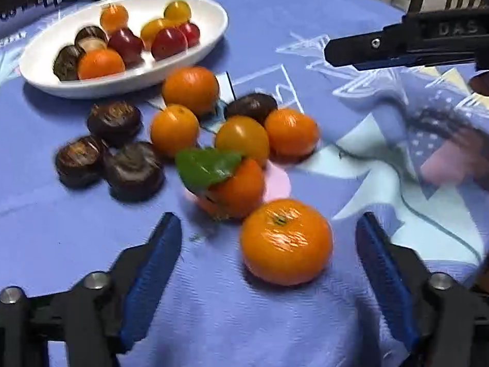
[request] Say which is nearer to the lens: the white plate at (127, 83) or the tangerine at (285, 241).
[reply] The tangerine
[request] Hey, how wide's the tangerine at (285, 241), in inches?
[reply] 1.7 in
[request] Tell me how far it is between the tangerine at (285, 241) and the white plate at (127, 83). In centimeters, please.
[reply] 19.9 cm
